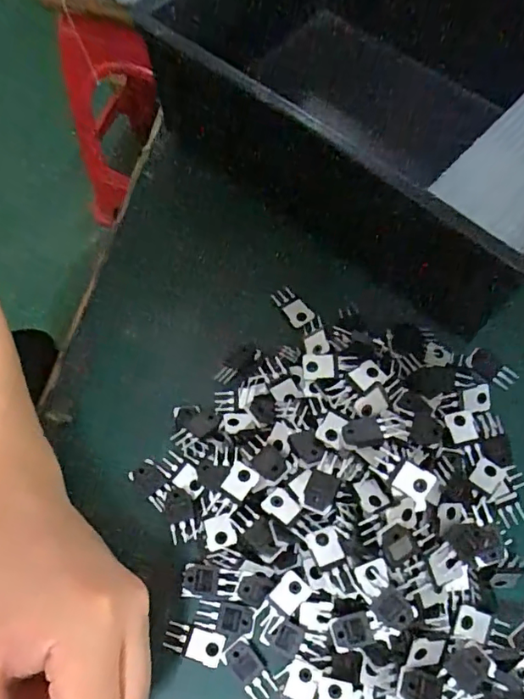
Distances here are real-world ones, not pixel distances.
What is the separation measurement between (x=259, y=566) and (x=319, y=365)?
11.4 cm

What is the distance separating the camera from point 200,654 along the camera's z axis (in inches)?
9.45

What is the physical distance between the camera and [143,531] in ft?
0.906

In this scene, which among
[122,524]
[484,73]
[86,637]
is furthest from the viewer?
[484,73]

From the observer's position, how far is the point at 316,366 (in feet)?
0.951

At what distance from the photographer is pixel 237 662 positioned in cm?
23.8

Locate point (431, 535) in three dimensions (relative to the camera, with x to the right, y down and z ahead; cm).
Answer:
(8.6, 9.5, 24.9)

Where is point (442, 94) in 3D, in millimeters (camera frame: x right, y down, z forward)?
(180, -247, 554)

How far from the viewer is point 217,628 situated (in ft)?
0.806

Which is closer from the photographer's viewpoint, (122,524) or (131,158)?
(122,524)

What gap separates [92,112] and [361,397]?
104.9cm

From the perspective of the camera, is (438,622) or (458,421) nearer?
(438,622)

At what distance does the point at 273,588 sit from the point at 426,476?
95mm

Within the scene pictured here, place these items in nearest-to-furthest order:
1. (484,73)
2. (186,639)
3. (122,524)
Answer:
(186,639), (122,524), (484,73)

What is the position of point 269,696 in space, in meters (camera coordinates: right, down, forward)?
(0.004, 0.171, 0.232)

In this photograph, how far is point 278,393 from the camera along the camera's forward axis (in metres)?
0.289

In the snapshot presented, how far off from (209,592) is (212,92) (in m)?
0.294

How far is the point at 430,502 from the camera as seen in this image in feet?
0.831

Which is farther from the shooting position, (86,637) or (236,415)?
(236,415)

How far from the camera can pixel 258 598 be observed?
249 mm

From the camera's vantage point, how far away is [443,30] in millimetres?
463

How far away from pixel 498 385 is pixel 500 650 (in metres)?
0.150

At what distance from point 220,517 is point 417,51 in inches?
17.35
